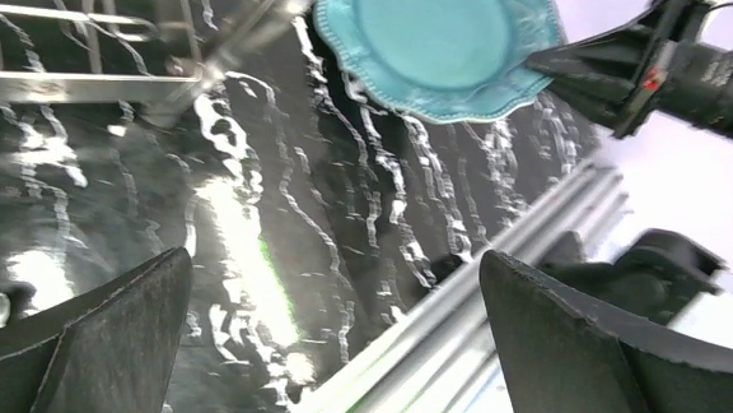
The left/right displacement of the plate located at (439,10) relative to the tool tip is 7.8cm right.
